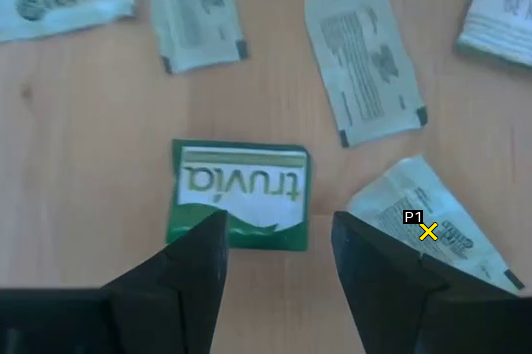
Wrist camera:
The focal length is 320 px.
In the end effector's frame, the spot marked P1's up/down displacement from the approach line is 0.2 inches down.
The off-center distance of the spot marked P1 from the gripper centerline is 2.2 inches right.
